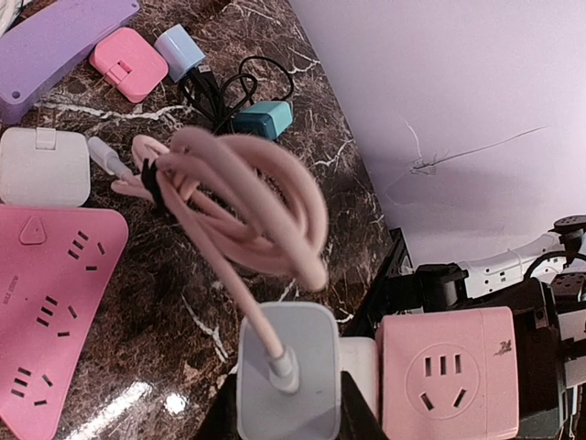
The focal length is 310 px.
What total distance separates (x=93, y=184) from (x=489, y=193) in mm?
704

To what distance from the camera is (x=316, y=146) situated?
1.543 ft

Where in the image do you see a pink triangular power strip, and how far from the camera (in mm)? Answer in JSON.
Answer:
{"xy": [46, 302], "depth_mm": 127}

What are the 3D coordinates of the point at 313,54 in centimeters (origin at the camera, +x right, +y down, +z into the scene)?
(5.7, -33.3, 56.8)

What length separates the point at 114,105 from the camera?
0.220 meters

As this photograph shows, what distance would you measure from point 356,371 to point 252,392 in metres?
0.054

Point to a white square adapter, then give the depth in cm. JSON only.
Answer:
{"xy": [41, 165], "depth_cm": 15.3}

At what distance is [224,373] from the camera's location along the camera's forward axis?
0.247 meters

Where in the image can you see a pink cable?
[247, 197]

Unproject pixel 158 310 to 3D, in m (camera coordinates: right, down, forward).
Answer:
(-0.094, 0.066, 0.216)

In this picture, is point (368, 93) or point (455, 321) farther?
point (368, 93)

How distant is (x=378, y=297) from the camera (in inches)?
19.85

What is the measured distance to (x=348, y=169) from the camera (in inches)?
21.55

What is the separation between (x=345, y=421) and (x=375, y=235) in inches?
20.84

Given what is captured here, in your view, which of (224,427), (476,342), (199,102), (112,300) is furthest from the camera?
(199,102)

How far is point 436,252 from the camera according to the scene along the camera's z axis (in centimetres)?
70.2

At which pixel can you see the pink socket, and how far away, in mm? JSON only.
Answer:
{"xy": [449, 367], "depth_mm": 103}

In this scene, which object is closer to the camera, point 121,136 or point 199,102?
point 121,136

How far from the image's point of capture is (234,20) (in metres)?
0.381

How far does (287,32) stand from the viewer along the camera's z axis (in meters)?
0.501

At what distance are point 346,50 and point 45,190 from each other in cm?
63.9
